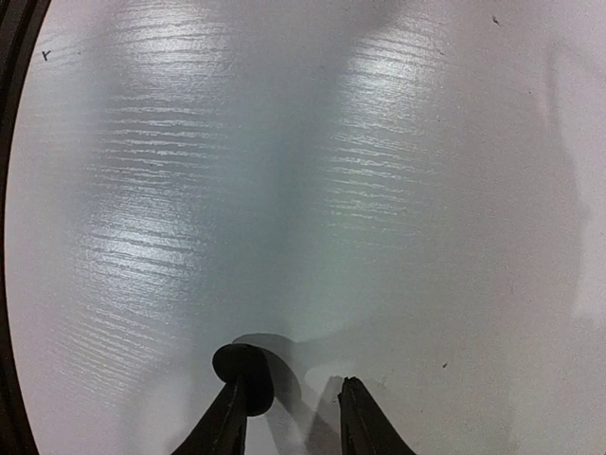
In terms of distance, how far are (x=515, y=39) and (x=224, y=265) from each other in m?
0.14

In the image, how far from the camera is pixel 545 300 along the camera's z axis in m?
0.10

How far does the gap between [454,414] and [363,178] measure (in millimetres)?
97

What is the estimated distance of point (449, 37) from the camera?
9.2cm

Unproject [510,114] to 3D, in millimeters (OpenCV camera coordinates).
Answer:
(77, -41, 93)

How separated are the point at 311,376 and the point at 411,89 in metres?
0.10

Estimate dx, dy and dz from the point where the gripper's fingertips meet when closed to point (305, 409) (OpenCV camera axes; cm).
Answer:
(0.3, 1.3, 1.0)

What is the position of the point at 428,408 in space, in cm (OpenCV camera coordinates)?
(5.0, 6.7, 10.1)

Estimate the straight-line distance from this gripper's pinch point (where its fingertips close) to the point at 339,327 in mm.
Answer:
25

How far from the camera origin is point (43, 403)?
0.11m

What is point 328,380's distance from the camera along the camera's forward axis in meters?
0.10

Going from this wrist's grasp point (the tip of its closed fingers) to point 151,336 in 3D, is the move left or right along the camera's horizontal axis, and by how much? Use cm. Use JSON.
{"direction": "left", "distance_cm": 5.2}

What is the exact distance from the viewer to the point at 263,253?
100mm

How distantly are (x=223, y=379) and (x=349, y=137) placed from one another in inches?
3.48

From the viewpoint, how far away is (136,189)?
0.10 meters

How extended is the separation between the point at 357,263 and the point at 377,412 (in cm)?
4.5

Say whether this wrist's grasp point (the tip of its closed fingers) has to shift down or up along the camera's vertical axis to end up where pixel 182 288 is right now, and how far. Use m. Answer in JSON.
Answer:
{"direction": "up", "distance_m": 0.032}

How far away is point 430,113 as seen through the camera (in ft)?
0.31

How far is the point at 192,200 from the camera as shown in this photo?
100 mm

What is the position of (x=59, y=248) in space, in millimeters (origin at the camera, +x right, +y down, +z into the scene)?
(-92, 8, 103)

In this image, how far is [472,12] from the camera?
91 millimetres

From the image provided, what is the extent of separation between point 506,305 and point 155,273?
12.4cm
